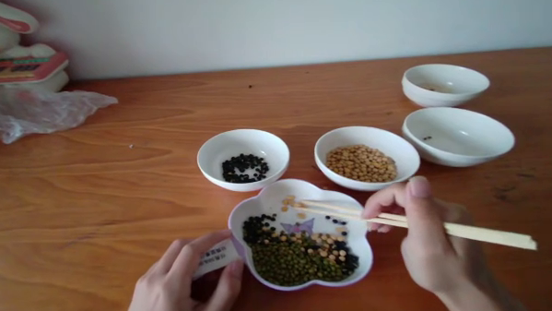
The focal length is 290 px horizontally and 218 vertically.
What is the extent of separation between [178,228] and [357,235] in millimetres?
204

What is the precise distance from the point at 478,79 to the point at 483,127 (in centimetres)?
14.5

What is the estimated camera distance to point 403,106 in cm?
53.2

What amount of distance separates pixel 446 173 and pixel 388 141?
0.094m

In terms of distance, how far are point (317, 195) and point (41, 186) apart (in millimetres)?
389

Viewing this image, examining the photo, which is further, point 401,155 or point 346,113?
point 346,113

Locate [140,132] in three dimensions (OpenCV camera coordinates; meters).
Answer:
(-0.237, -0.054, 0.471)

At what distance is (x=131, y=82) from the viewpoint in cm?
59.2

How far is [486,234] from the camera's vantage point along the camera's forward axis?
0.219 metres

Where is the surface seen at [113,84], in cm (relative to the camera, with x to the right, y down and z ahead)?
(-37.0, -21.2, 58.8)

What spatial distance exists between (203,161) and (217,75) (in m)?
0.355

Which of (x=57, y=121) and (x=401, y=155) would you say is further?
(x=57, y=121)

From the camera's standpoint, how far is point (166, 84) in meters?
0.578

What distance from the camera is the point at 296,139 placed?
46.4 cm

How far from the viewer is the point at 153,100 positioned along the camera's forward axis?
1.743 ft

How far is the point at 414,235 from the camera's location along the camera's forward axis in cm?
23.7

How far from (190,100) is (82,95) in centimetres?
21.3

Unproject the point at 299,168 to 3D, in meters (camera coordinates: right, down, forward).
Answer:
(0.031, 0.022, 0.429)

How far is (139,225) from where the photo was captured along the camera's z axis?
0.346 m

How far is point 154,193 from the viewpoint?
37.7 cm
